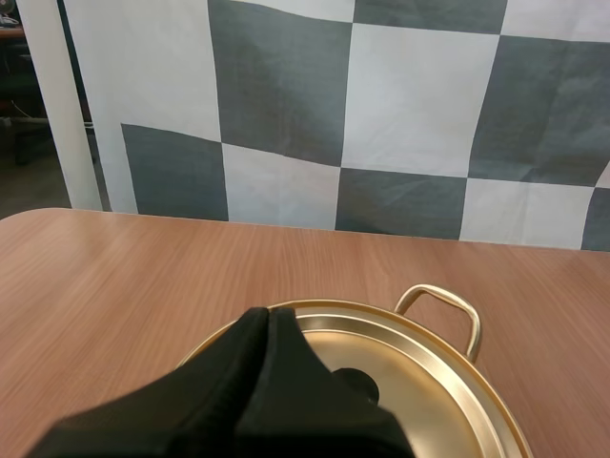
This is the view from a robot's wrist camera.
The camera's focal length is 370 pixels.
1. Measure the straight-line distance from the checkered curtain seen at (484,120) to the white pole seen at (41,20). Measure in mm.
527 millimetres
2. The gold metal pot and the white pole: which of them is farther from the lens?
the white pole
